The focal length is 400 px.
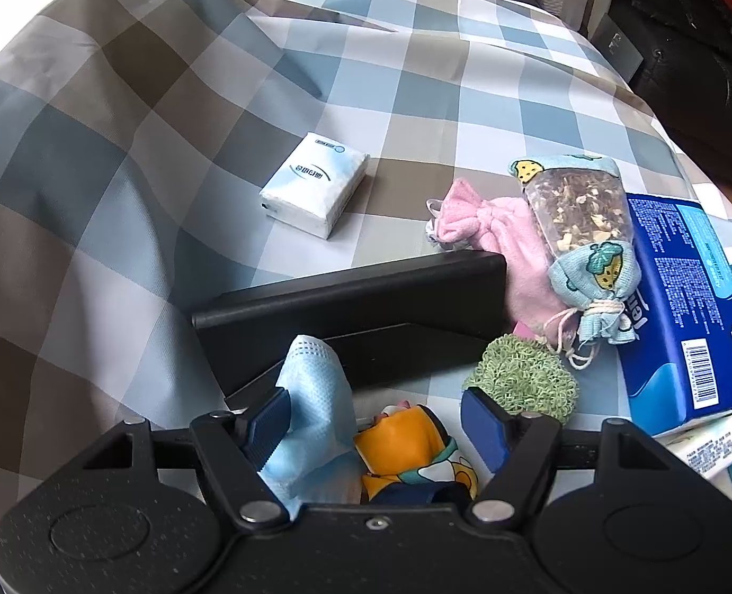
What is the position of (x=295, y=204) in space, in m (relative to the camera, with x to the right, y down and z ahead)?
(-0.047, -0.061, 0.256)

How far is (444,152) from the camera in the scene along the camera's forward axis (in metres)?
0.315

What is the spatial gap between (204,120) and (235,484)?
27.5 cm

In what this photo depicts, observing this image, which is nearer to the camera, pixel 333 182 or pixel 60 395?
pixel 60 395

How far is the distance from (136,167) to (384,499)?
0.215m

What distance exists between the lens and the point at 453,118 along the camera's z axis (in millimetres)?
336

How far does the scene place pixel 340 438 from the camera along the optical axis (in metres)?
0.150

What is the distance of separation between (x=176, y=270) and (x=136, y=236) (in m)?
0.032

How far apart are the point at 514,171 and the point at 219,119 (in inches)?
8.64

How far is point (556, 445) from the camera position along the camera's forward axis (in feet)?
0.273

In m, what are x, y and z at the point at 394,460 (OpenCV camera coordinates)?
(0.012, 0.073, 0.165)

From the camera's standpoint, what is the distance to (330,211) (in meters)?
0.260

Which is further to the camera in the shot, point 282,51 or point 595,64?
point 595,64

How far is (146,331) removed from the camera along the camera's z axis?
0.617ft

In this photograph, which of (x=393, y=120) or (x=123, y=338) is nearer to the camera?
(x=123, y=338)

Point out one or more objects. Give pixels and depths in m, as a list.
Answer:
- checked cloth [110, 181]: 0.177 m

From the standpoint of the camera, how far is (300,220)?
26.8 centimetres

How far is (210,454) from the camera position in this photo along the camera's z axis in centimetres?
7.8
